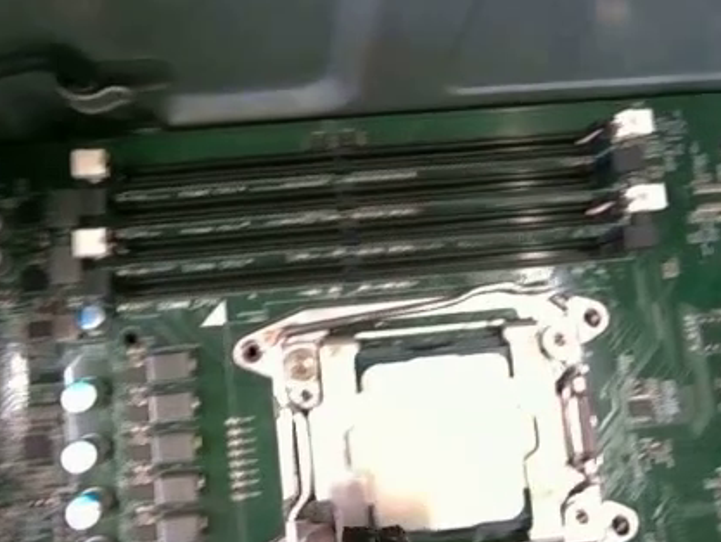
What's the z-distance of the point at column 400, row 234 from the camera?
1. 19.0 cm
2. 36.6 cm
1.
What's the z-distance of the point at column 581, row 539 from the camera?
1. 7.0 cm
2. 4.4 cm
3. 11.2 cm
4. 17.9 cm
4.
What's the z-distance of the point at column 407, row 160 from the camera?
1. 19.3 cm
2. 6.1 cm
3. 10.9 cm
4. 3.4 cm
1.
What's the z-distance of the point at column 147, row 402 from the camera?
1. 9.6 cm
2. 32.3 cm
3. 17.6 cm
3.
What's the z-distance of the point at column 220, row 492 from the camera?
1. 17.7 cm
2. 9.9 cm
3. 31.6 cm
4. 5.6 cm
1.
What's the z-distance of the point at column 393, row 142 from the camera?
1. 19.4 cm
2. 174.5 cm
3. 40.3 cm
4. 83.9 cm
1.
